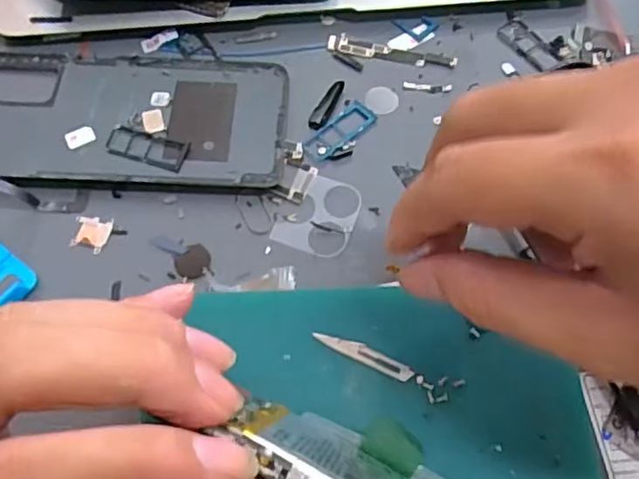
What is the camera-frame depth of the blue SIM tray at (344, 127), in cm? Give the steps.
Edges: (311, 158), (369, 109)
Actual size across the line of sight ~ 3.7 cm
Apparent size = sqrt((369 - 311)**2 + (158 - 109)**2) = 76 px
Focal length ~ 620 px
Depth = focal length * actual size / apparent size = 620 * 3.7 / 76 = 30.2 cm
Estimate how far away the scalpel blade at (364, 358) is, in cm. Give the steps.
Edges: (314, 332), (412, 378)
Actual size across the line of sight ~ 4.1 cm
Apparent size = sqrt((412 - 314)**2 + (378 - 332)**2) = 108 px
Depth = focal length * actual size / apparent size = 620 * 4.1 / 108 = 23.5 cm
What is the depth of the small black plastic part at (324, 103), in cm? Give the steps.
Edges: (344, 82), (310, 129)
Actual size across the line of sight ~ 2.9 cm
Apparent size = sqrt((344 - 310)**2 + (129 - 82)**2) = 58 px
Depth = focal length * actual size / apparent size = 620 * 2.9 / 58 = 31.0 cm
